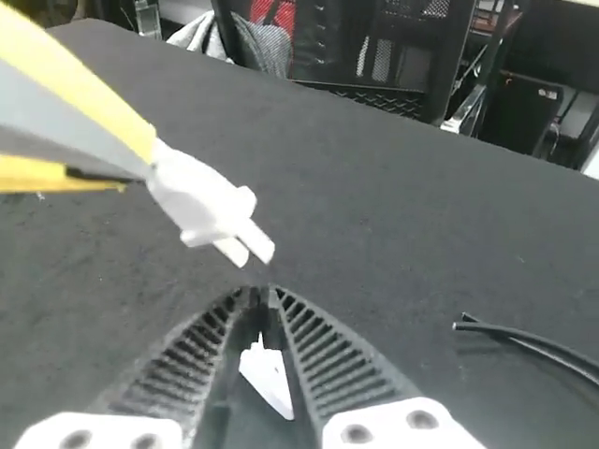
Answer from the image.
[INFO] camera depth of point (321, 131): 16 inches.
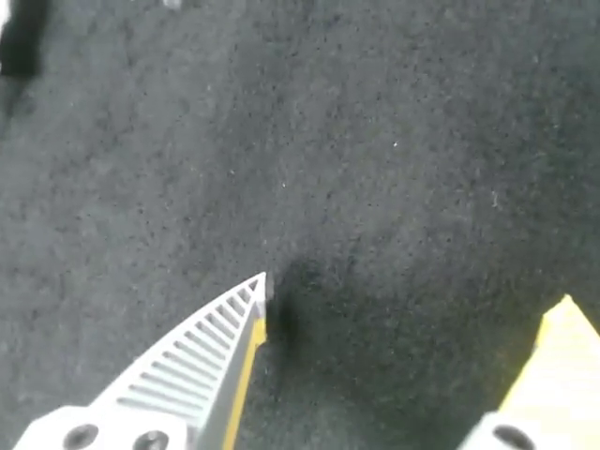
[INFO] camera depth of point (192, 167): 5 inches.
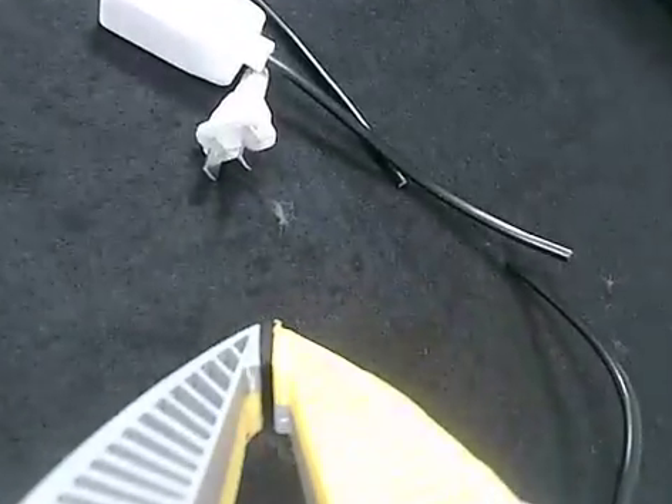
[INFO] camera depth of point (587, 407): 9 inches.
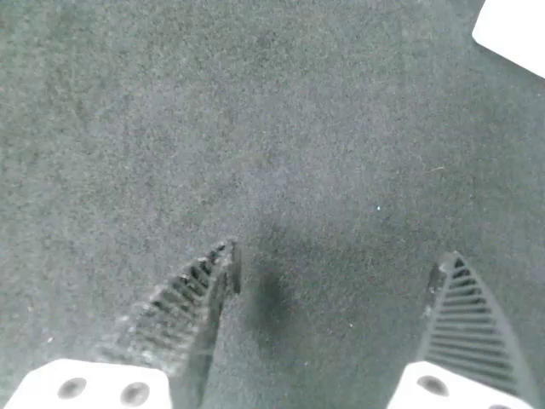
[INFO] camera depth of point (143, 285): 6 inches.
